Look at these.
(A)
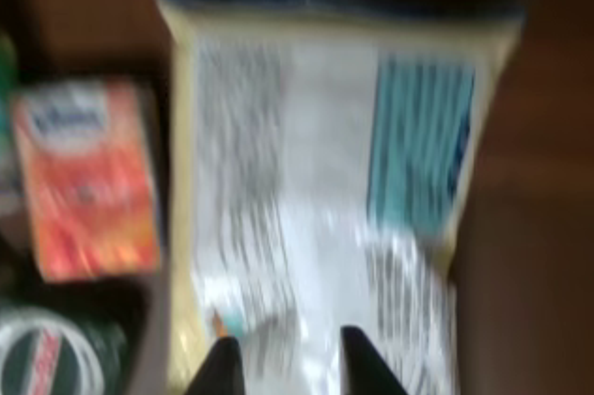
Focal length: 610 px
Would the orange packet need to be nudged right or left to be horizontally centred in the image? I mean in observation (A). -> right
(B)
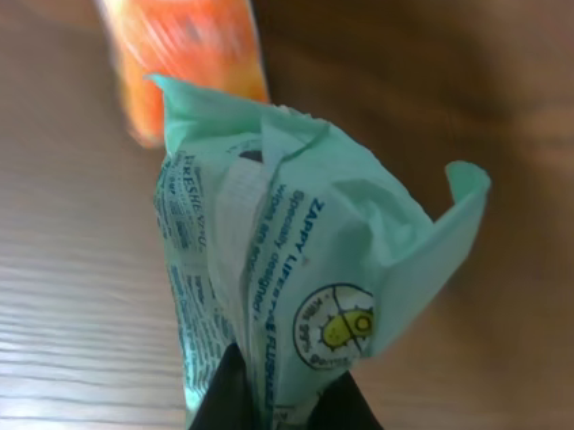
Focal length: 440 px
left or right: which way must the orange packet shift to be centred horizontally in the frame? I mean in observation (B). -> right
